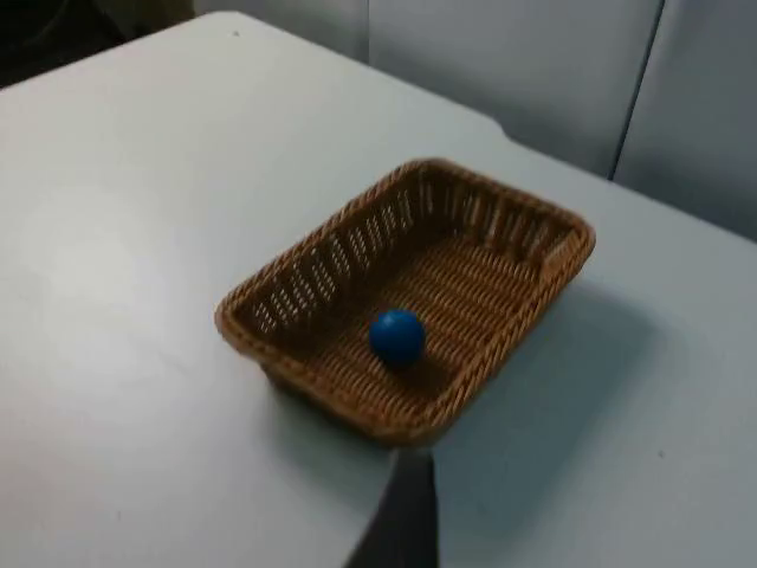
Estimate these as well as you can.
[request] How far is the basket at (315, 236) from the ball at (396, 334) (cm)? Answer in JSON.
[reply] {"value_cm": 11}
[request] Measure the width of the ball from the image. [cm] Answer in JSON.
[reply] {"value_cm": 4}
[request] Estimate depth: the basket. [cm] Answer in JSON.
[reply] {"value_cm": 59}
